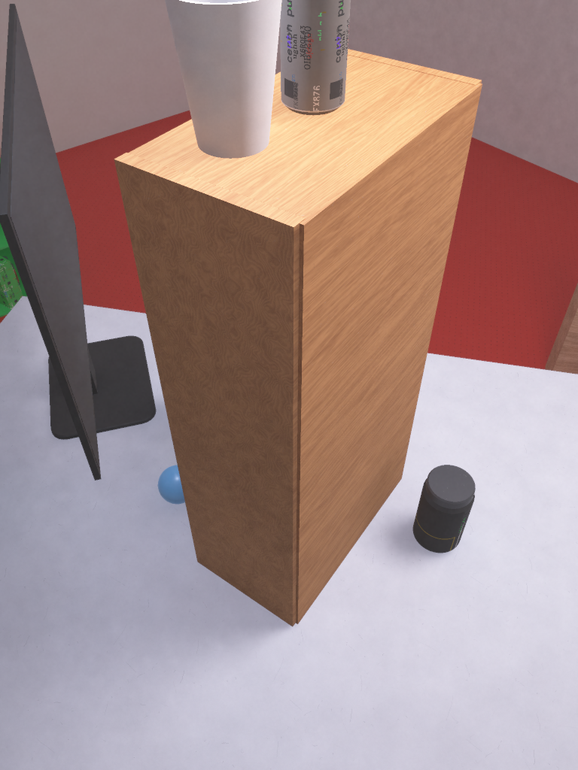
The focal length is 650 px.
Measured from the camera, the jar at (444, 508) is 82.5 cm away.
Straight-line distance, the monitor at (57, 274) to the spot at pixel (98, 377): 34.6 cm.
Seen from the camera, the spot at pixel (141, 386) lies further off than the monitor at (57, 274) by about 30.4 cm.
